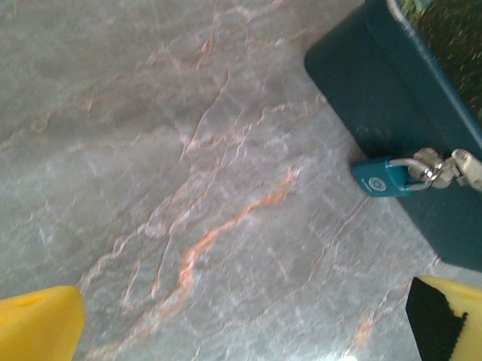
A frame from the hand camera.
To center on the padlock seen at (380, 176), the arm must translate right.
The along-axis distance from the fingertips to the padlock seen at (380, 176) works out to 9 cm.
